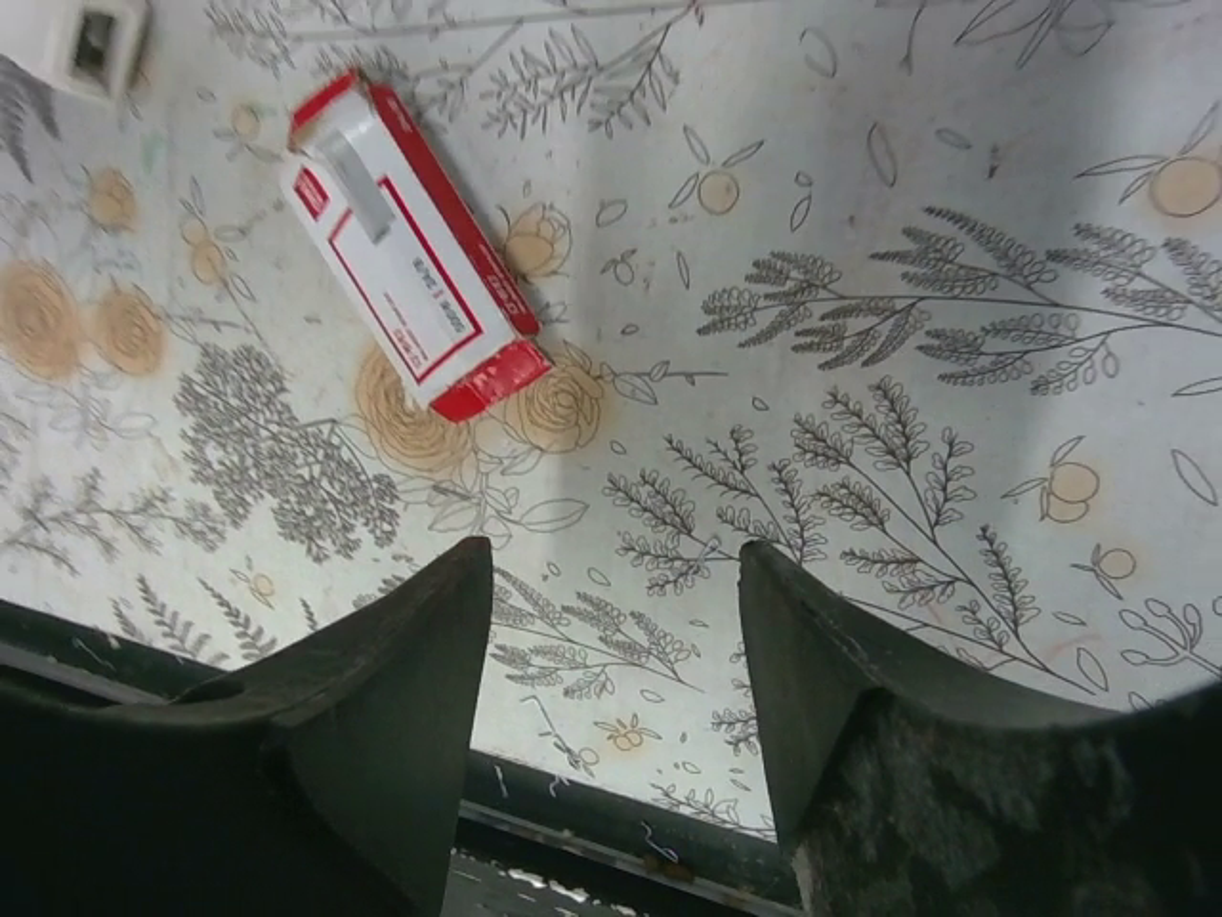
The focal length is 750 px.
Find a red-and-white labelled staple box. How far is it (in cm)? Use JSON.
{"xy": [379, 209], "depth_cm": 17.6}
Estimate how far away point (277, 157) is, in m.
0.200
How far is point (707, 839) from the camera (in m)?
0.222
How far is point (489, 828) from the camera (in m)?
0.249
